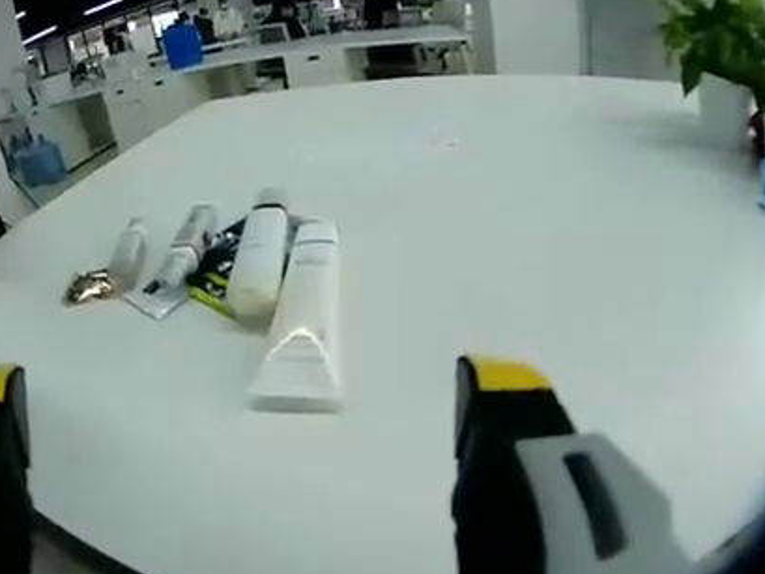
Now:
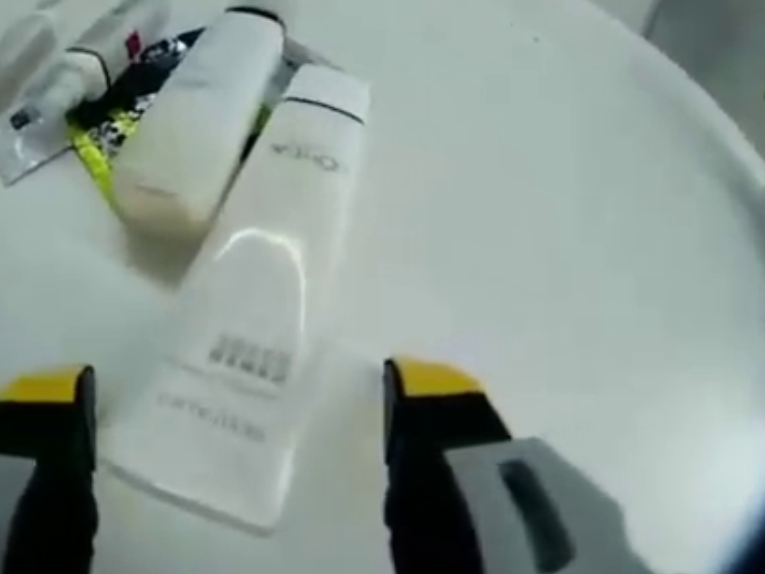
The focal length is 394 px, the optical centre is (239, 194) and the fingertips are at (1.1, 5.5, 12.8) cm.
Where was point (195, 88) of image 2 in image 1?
[255, 247]
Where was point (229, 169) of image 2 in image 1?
[279, 278]
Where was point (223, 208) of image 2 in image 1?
[280, 294]
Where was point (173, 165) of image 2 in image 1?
[256, 279]
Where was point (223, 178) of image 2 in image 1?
[278, 281]
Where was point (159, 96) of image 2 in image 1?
[237, 256]
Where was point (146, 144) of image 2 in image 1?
[240, 276]
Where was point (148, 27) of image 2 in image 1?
[210, 226]
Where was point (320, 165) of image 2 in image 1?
[317, 264]
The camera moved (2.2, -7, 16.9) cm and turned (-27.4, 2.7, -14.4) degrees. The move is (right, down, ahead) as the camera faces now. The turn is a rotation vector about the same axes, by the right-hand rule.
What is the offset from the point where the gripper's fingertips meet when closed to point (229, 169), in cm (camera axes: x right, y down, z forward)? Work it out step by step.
Same point in image 1: (279, 278)
Lens distortion: small
Corrected for the turn = (279, 278) rotated by (27.4, -2.7, 14.4) degrees = (262, 93)
Parallax in y = 93 - 169 = -76 px
Pixels from centre = 93 - 194 = -101 px
Depth = (focal length * move down - pixels from centre * move ahead) / parallax = (394 * (-7) - (-101) * 16.9) / (-76) = (-2758 - (-1706.9)) / (-76) = -1051.1 / (-76) = 13.8 cm
Right of the camera = (x - centre x) * depth / focal length = (229 - 239) * 13.8 / 394 = -0.4 cm
Down from the camera = (y - centre y) * depth / focal length = (169 - 194) * 13.8 / 394 = -0.9 cm
From the fingertips = (right, down, depth) - fingertips = (-0.4, -0.9, 13.8) - (1.1, 5.5, 12.8) = (-1.5, -6.4, 1.0) cm
Is that point where the fingertips would close? no
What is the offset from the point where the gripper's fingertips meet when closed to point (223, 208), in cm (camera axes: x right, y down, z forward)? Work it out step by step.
Same point in image 1: (280, 294)
Lens distortion: small
Corrected for the turn = (280, 294) rotated by (27.4, -2.7, 14.4) degrees = (259, 109)
Parallax in y = 109 - 208 = -99 px
Pixels from centre = 109 - 194 = -85 px
Depth = (focal length * move down - pixels from centre * move ahead) / parallax = (394 * (-7) - (-85) * 16.9) / (-99) = (-2758 - (-1436.5)) / (-99) = -1321.5 / (-99) = 13.3 cm
Right of the camera = (x - centre x) * depth / focal length = (223 - 239) * 13.3 / 394 = -0.5 cm
Down from the camera = (y - centre y) * depth / focal length = (208 - 194) * 13.3 / 394 = 0.5 cm
From the fingertips = (right, down, depth) - fingertips = (-0.5, 0.5, 13.3) - (1.1, 5.5, 12.8) = (-1.6, -5.0, 0.5) cm
Is that point where the fingertips would close? no
